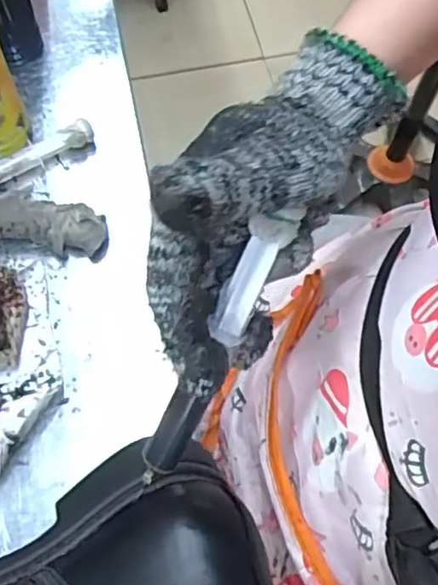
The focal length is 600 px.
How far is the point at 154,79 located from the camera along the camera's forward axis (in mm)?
1460

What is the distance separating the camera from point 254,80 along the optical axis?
1.548m

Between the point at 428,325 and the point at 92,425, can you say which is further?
the point at 92,425

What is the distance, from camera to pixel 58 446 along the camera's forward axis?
1.371 ft

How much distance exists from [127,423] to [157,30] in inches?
51.06

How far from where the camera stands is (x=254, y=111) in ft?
0.800

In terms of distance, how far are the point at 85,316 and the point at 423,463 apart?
280 millimetres

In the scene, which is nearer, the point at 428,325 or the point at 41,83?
the point at 428,325

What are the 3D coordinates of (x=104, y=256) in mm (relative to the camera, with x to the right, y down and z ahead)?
(-93, -30, 482)

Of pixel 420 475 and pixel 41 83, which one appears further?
pixel 41 83

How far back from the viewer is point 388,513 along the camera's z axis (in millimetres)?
283

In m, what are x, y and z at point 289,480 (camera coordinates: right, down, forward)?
(0.038, 0.102, 0.345)

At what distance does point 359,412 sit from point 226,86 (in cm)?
137.8

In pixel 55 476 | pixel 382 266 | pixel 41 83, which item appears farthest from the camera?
pixel 41 83

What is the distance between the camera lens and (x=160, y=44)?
1467 millimetres

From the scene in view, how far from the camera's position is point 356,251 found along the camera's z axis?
0.364 m

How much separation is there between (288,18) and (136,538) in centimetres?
153.0

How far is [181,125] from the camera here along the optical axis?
152.1 centimetres

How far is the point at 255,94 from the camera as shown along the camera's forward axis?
157.9 cm

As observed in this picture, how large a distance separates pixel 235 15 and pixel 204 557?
60.72 inches

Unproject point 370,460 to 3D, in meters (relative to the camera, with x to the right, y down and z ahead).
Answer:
(0.070, 0.077, 0.292)

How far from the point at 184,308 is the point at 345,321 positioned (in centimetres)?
11.2

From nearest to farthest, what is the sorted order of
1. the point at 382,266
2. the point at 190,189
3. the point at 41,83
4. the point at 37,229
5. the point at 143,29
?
the point at 190,189, the point at 382,266, the point at 37,229, the point at 41,83, the point at 143,29
